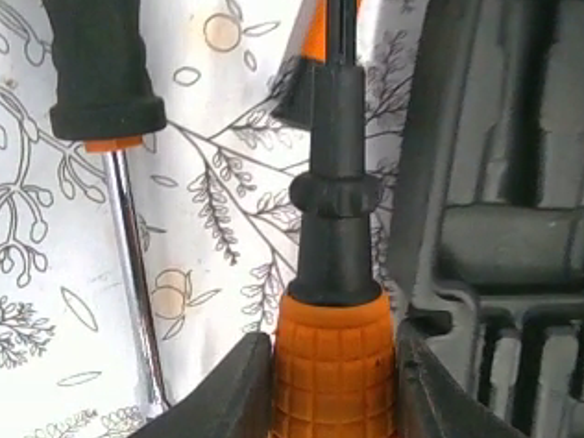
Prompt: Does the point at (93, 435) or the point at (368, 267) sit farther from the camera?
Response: The point at (93, 435)

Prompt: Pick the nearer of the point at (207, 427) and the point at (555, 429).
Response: The point at (207, 427)

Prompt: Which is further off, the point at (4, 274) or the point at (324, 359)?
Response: The point at (4, 274)

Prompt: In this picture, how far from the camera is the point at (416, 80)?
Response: 18.0 centimetres

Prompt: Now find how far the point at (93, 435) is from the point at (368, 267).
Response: 10.1 centimetres

